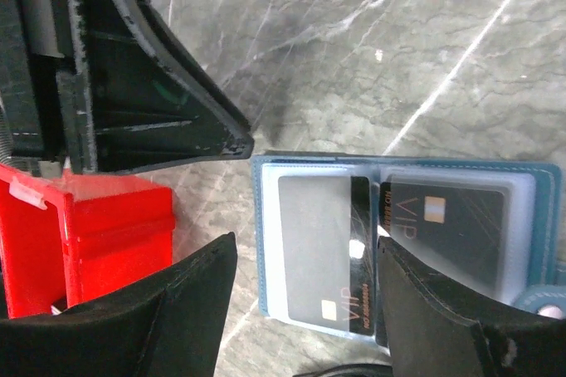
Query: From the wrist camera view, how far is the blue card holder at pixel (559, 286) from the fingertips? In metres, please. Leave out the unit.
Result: 0.103
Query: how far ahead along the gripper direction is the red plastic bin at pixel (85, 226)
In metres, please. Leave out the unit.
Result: 0.047
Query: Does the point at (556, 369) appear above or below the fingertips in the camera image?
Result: below
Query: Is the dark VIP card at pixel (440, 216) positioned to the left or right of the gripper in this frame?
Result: right
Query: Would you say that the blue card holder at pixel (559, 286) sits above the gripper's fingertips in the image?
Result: no
